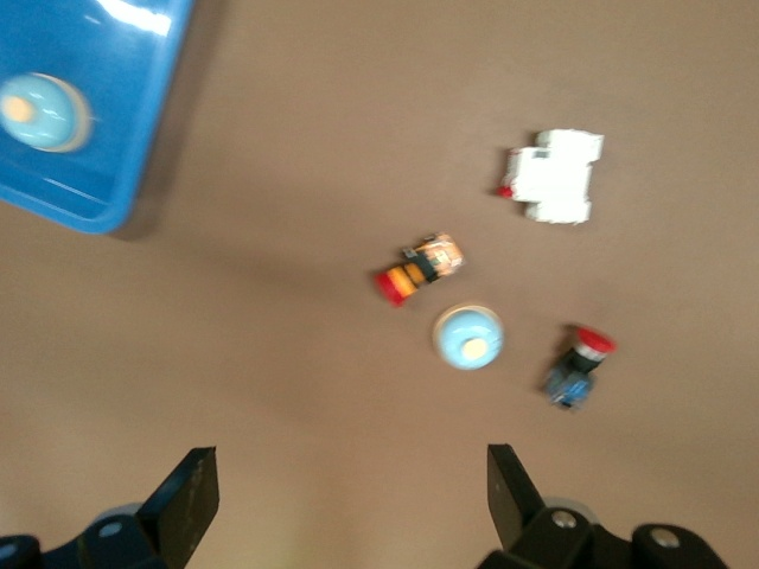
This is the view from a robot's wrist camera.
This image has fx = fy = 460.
Output the position of the white breaker relative to the camera: x, y, z in centimeters, axes x forward, y right, z up. Answer: (39.0, 14.5, 9.2)
Find the blue bell in the camera frame (x forward, y right, z up) and report its coordinates in centimeters. Answer: (42.7, 8.0, -4.7)
